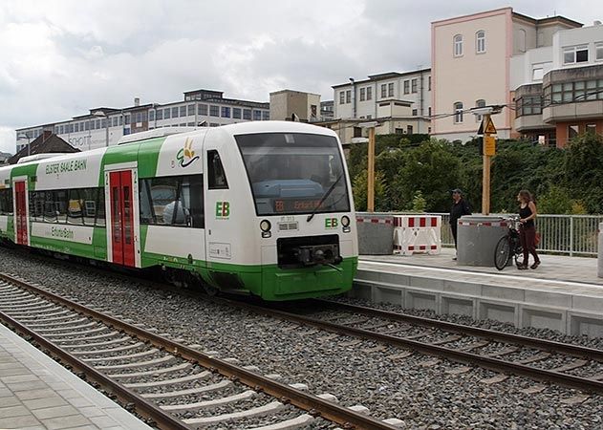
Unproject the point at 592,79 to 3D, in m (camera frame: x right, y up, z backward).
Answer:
(20.72, 9.64, -53.00)

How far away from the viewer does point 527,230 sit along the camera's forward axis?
14180 millimetres

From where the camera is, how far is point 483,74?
6372 centimetres

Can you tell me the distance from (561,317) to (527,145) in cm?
4892

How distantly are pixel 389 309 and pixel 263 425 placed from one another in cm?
681

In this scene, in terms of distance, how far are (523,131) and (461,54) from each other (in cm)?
944

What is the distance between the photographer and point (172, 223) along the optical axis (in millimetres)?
13297

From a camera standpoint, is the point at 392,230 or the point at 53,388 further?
the point at 392,230

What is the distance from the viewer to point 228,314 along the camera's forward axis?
12.2m

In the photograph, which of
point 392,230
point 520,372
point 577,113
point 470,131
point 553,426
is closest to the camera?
point 553,426

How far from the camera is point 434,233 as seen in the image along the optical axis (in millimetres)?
18359

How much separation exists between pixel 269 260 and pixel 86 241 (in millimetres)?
7808

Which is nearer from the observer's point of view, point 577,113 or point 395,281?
point 395,281

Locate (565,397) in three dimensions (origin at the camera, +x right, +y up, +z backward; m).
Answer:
(2.55, -1.76, -7.18)

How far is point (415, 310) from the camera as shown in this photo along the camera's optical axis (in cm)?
1266

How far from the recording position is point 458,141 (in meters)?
63.2

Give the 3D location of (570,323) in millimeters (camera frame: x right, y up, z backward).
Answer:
(3703, -1490, -10211)

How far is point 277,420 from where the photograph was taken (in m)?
6.42

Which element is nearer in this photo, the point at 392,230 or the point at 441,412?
the point at 441,412

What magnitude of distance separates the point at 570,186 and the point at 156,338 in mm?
42406

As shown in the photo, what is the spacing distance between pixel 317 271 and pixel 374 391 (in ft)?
15.1

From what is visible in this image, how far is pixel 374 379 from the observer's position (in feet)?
25.7

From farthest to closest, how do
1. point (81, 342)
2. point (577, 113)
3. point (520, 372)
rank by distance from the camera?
point (577, 113), point (81, 342), point (520, 372)
